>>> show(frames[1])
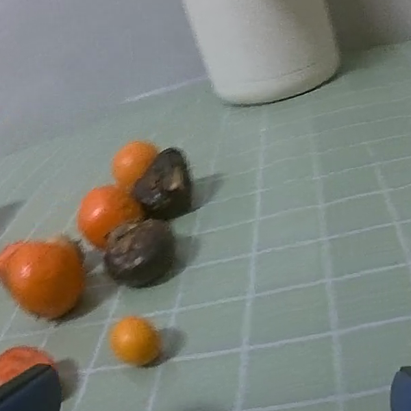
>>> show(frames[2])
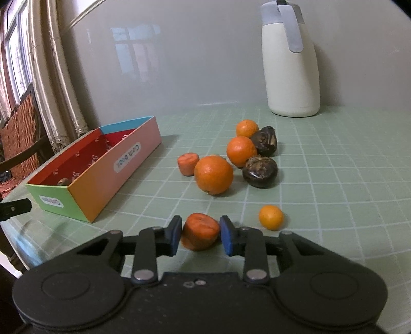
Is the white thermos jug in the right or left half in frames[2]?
right
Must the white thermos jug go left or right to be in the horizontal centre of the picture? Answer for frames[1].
left
